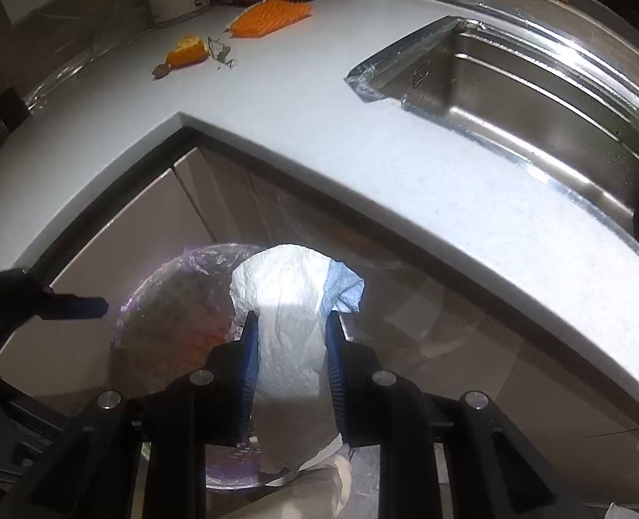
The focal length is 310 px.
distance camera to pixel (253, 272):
12.9 cm
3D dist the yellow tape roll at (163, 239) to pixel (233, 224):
not in frame
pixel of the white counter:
(292, 115)
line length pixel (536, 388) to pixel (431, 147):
21.3 cm
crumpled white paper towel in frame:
true
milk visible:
false
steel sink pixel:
(515, 91)
